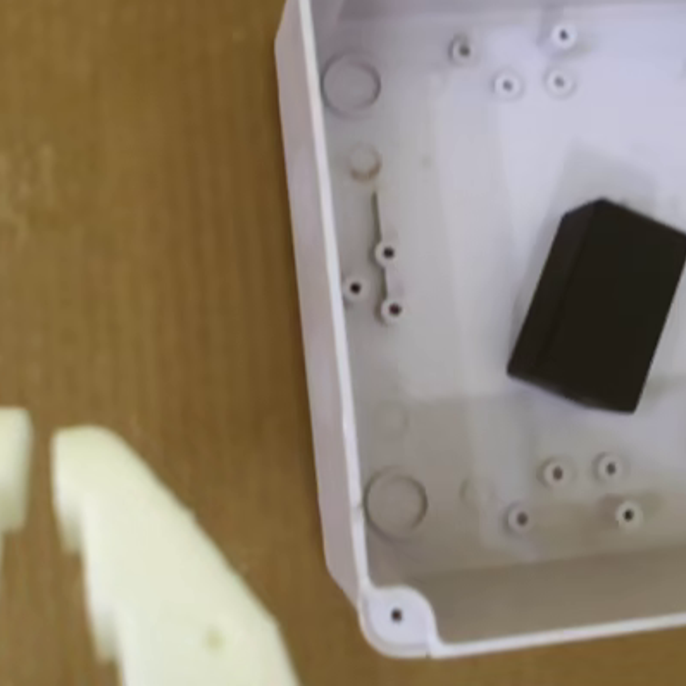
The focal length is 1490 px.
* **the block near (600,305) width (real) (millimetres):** 25
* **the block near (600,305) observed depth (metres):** 0.277
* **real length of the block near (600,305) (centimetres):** 3.7
